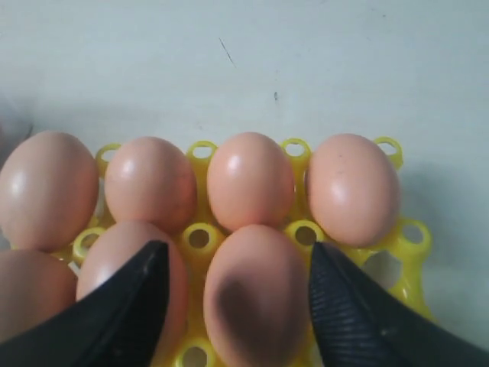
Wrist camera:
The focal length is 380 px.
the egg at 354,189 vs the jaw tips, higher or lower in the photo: Higher.
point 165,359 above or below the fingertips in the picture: Below.
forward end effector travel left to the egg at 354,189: 0.041 metres.
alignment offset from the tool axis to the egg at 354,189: Right: 0.047 metres, then up: 0.009 metres.
